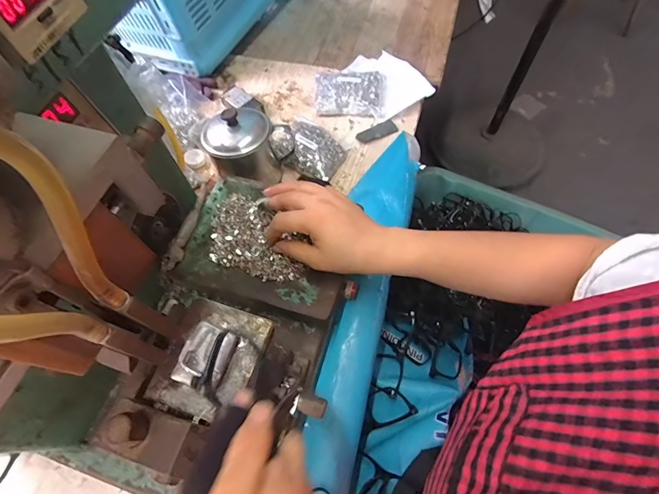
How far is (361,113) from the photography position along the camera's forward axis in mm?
675

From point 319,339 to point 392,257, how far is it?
0.125 meters

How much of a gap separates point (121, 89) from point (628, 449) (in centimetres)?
43.0

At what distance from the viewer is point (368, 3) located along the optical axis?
1129 millimetres

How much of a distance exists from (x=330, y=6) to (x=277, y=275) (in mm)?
980

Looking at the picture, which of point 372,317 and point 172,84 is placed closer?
point 372,317

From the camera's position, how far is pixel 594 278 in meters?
0.300

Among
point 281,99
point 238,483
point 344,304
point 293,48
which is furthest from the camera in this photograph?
point 293,48

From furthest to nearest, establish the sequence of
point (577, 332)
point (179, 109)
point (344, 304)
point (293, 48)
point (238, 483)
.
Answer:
point (293, 48) > point (179, 109) > point (344, 304) > point (577, 332) > point (238, 483)

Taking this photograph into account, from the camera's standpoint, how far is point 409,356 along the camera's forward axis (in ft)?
1.908

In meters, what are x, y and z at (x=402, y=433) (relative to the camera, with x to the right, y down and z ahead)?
(0.098, 0.249, 0.483)

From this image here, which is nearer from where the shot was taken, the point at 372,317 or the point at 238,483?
the point at 238,483

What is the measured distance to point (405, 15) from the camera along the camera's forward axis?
108.5 cm

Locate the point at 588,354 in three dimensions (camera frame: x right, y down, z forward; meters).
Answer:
(0.163, 0.068, 0.228)

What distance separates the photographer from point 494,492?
228 mm

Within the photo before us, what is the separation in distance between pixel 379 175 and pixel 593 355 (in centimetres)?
41.8

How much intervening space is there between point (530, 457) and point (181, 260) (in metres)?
0.381

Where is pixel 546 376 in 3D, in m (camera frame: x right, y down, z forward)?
(0.149, 0.089, 0.250)

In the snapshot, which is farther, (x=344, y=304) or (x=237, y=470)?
(x=344, y=304)

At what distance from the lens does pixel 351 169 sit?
0.604 meters

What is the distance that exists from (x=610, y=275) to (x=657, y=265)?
0.099ft

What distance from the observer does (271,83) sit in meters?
0.759

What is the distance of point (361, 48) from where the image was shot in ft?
2.934
